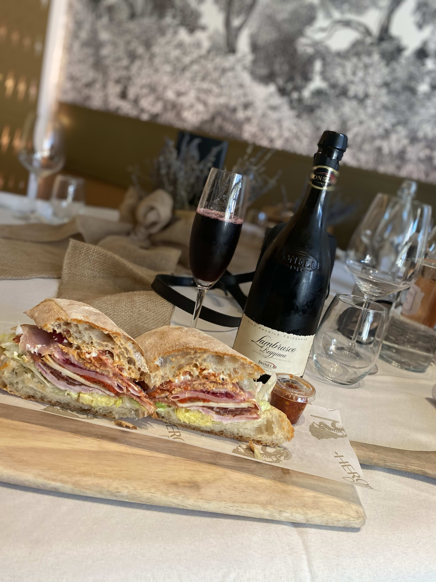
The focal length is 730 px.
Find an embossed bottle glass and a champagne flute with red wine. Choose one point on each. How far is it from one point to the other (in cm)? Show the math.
Embossed bottle glass: pixel (294, 276), depth: about 85.4 cm
Champagne flute with red wine: pixel (216, 230), depth: about 90.4 cm
Difference in the image plane: about 10.8 cm
Depth difference = 90.4 - 85.4 = 5.0 cm
Straight-line distance = sqrt(difference in the image plane^2 + depth difference^2) = sqrt(10.8^2 + 5.0^2) = 11.9 cm
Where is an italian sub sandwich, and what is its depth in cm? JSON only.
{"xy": [209, 387], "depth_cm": 74.5}
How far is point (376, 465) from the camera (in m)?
0.771
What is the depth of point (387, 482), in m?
0.762
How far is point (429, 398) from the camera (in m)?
0.998
